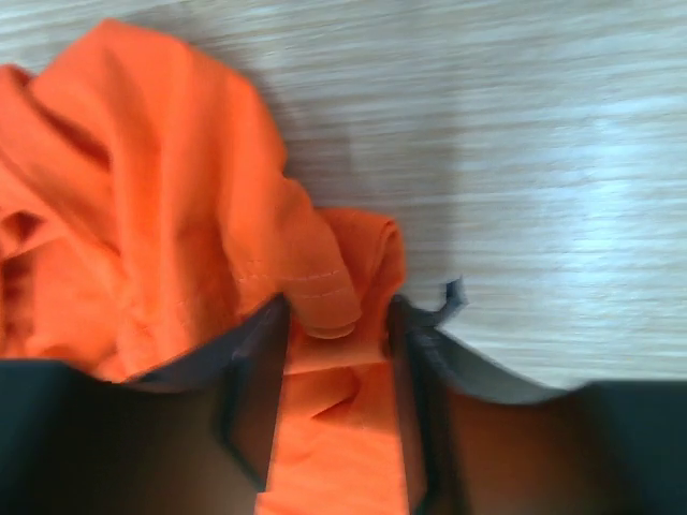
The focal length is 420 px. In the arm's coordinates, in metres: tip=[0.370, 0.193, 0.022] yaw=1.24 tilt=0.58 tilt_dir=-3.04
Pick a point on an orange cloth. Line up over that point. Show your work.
Orange cloth: at (154, 220)
Where the gripper would land: (337, 307)
Error right in the image ≈ -0.066 m
Error up in the image ≈ 0.028 m
Image right, in the arm's axes = (cos(yaw), sin(yaw)) = (cos(1.24), sin(1.24)) = (0.325, 0.946)
Image up, in the arm's axes = (-sin(yaw), cos(yaw)) = (-0.946, 0.325)
Move = error right · image right + error up · image up = -0.066 · (0.325, 0.946) + 0.028 · (-0.946, 0.325) = (-0.048, -0.053) m
New position = tip + move = (0.370, 0.193) + (-0.048, -0.053) = (0.322, 0.140) m
Length of the move = √((-0.048)² + (-0.053)²) = 0.072 m
Lined up already (within 0.02 m)? 0.072 ≥ 0.02, so no
